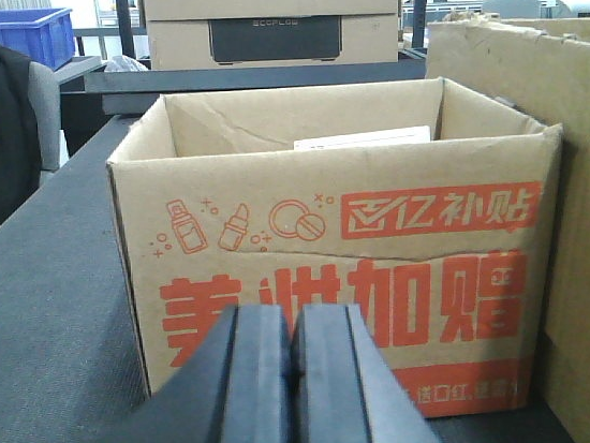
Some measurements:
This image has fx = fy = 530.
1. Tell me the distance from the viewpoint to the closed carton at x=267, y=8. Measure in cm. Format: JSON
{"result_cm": 97.0}
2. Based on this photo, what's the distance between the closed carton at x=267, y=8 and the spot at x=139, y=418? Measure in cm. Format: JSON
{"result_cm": 99.4}
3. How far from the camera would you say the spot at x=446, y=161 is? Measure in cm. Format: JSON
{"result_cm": 25.0}
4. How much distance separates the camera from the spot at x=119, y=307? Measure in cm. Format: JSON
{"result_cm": 42.0}
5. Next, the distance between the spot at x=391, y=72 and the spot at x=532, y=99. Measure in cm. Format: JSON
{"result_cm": 72.2}
